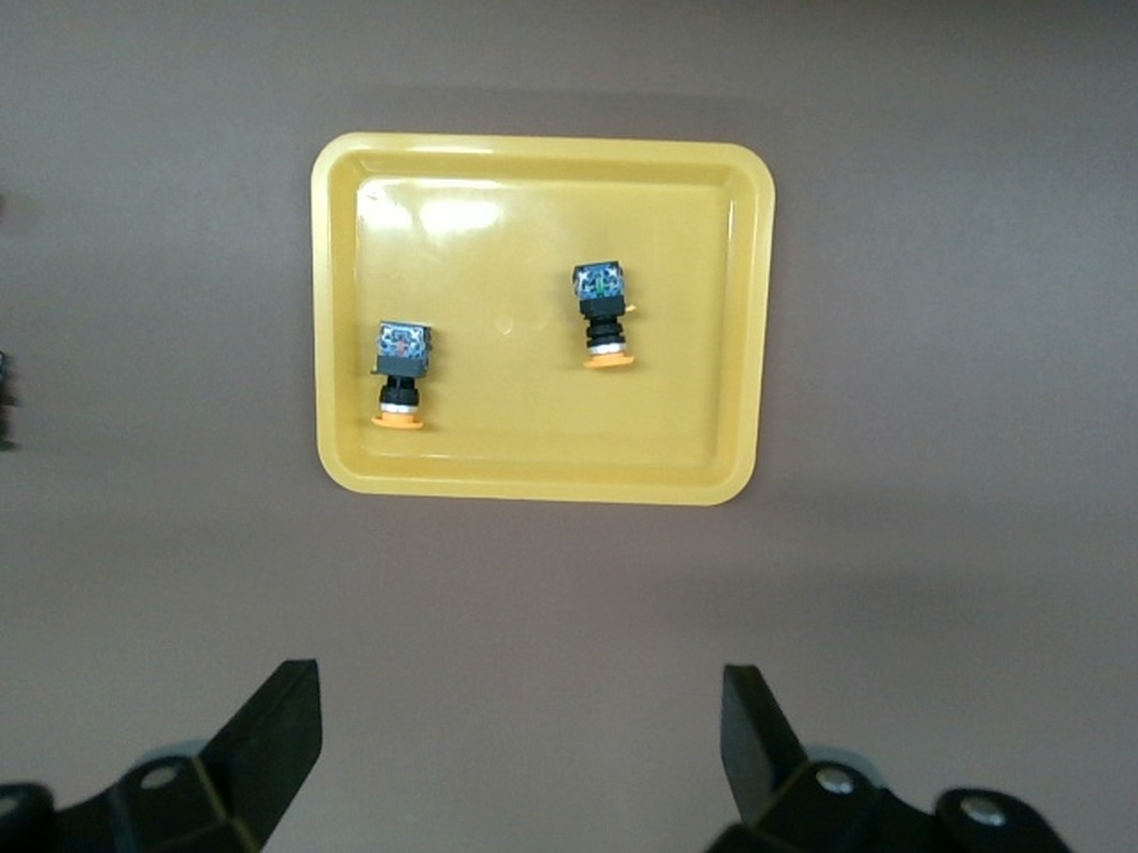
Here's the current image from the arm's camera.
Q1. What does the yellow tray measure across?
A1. ~332mm

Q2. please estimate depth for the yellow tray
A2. ~527mm

